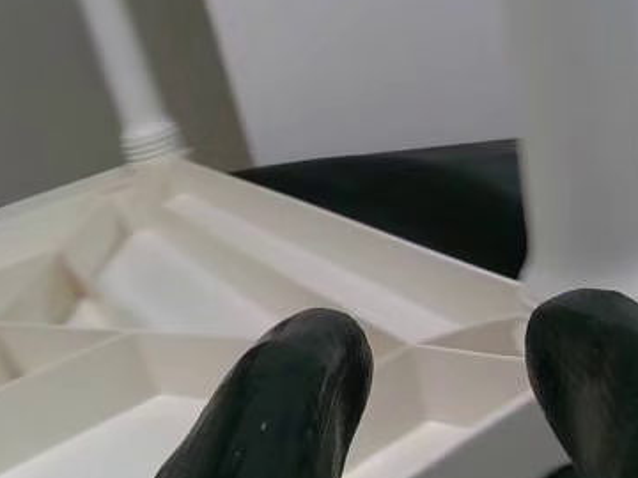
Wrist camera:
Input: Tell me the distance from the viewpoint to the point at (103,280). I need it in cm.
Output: Roughly 45.0cm
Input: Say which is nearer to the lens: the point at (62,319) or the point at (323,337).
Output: The point at (323,337)
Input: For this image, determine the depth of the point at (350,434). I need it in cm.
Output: Roughly 8.5cm
